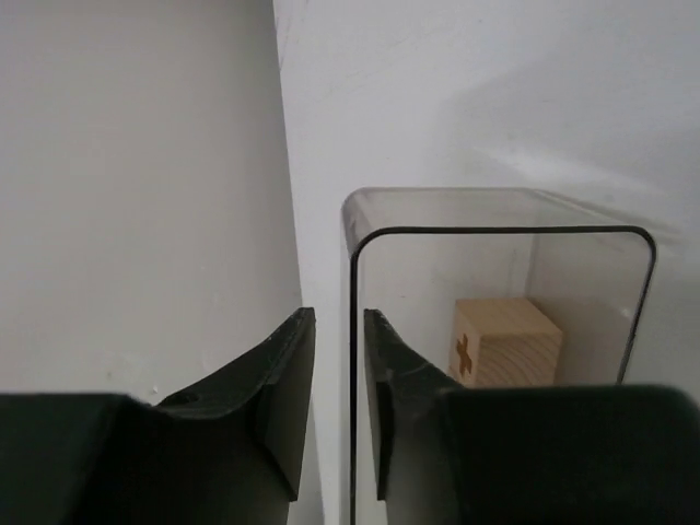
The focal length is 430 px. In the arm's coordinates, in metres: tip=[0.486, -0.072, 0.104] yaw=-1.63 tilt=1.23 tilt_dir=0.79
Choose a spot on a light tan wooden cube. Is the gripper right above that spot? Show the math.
Light tan wooden cube: pixel (506, 343)
Spot straight below the gripper: (512, 287)
Gap right in the picture ≈ 0.018 m
Gap up in the picture ≈ -0.016 m
Picture right, in the arm's axes = (cos(yaw), sin(yaw)) = (cos(-1.63), sin(-1.63)) = (-0.059, -0.998)
Picture up, in the arm's axes = (-sin(yaw), cos(yaw)) = (0.998, -0.059)
Move = gap right × picture right + gap up × picture up = 0.018 × (-0.059, -0.998) + (-0.016) × (0.998, -0.059) = (-0.017, -0.017) m
New position = tip + move = (0.486, -0.072) + (-0.017, -0.017) = (0.469, -0.089) m
Distance to move = √((-0.017)² + (-0.017)²) = 0.024 m
Lined up (within 0.02 m)? 0.024 ≥ 0.02, so no
